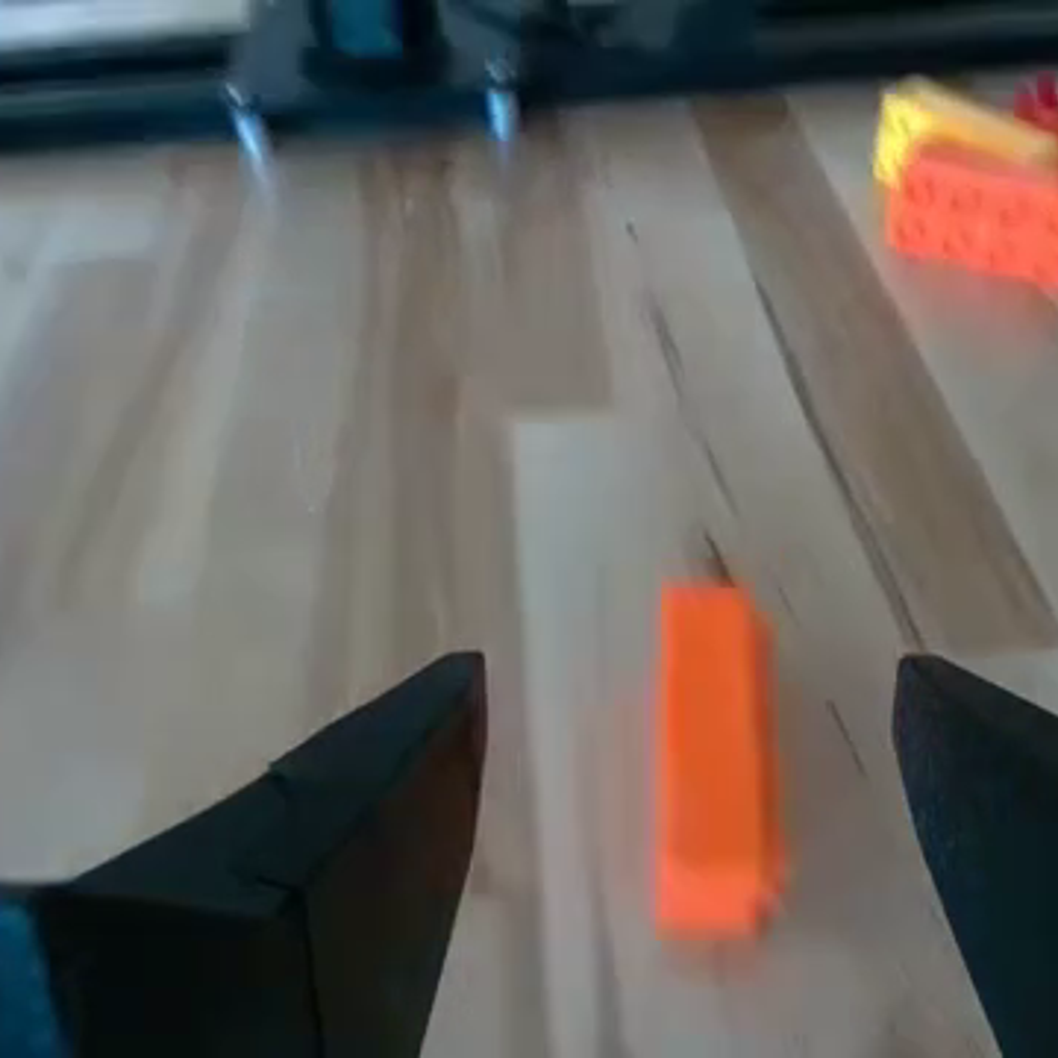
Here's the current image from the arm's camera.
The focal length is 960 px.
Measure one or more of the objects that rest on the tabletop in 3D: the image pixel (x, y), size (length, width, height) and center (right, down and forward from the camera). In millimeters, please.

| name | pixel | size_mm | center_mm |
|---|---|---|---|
| orange block | [718, 827] | [63, 22, 32] | [38, 48, 194] |

